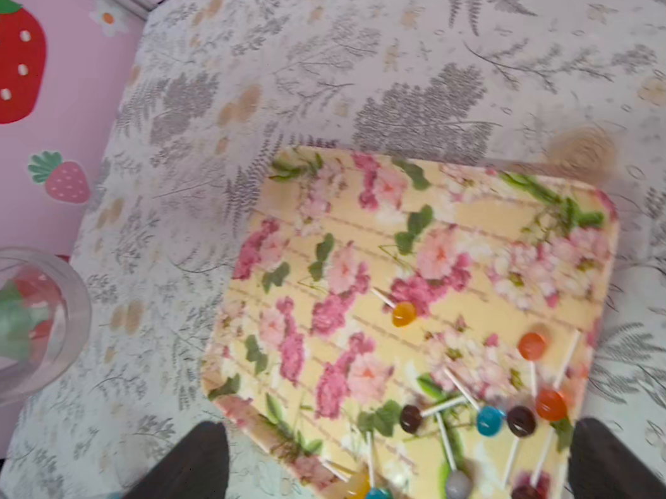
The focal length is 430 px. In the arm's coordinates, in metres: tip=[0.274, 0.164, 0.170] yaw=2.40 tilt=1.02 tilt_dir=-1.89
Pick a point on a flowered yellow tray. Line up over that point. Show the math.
Flowered yellow tray: pixel (492, 247)
Going straight down, the gripper lands at: (571, 429)
Gap right in the picture: about -0.030 m
Gap up in the picture: about 0.095 m
Picture right, in the arm's axes = (cos(yaw), sin(yaw)) = (cos(2.40), sin(2.40)) = (-0.737, 0.675)
Picture up, in the arm's axes = (-sin(yaw), cos(yaw)) = (-0.675, -0.737)
Move = gap right * picture right + gap up * picture up = -0.030 * (-0.737, 0.675) + 0.095 * (-0.675, -0.737) = (-0.042, -0.090) m
Target = tip + move = (0.274, 0.164) + (-0.042, -0.090) = (0.232, 0.074) m
Distance to move = sqrt((-0.042)^2 + (-0.090)^2) = 0.099 m
Lined up already (within 0.02 m)? 0.099 >= 0.02, so no
